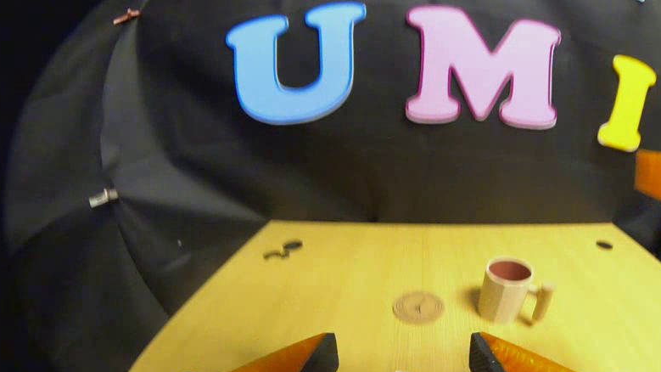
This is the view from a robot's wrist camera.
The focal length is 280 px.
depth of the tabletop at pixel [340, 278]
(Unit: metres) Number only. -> 0.525
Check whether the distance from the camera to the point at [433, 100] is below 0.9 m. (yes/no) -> Yes
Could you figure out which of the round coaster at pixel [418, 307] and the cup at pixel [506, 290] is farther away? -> round coaster
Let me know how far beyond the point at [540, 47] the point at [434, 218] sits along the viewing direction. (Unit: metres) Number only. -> 0.263
